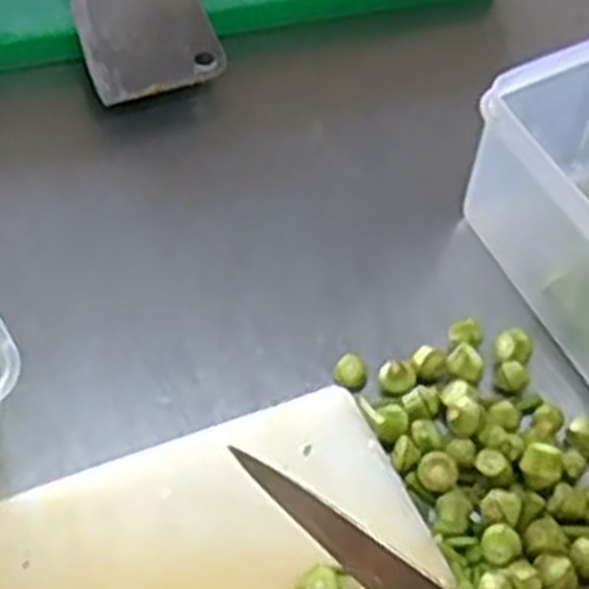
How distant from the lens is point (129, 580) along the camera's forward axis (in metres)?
0.48

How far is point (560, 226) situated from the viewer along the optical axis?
562 millimetres

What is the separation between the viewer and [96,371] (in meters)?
0.56

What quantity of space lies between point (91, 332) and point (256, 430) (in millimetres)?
118

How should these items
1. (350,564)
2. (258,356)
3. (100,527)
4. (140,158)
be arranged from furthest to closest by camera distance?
(140,158) → (258,356) → (100,527) → (350,564)

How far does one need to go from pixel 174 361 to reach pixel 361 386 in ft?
0.34

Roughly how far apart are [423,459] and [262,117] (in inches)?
10.57

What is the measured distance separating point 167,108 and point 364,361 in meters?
0.23

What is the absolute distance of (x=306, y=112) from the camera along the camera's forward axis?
69.4cm

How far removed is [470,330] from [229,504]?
174mm

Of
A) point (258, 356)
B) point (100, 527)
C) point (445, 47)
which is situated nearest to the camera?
point (100, 527)

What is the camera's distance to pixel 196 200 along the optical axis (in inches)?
25.36

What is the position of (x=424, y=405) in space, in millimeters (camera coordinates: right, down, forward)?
(68, 58, 550)

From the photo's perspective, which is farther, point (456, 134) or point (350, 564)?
point (456, 134)

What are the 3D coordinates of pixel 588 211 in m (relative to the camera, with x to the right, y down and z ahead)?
(0.147, -0.042, 0.528)

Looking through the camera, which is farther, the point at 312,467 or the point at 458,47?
the point at 458,47

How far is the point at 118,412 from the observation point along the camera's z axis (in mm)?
549

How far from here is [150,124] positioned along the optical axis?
2.222 feet

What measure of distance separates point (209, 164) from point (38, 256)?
0.13 metres

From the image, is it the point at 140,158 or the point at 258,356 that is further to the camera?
the point at 140,158

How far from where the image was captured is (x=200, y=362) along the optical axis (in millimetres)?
574

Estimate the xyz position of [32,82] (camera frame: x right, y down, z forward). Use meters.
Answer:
(-0.176, -0.143, 0.684)

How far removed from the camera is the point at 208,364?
0.57 meters
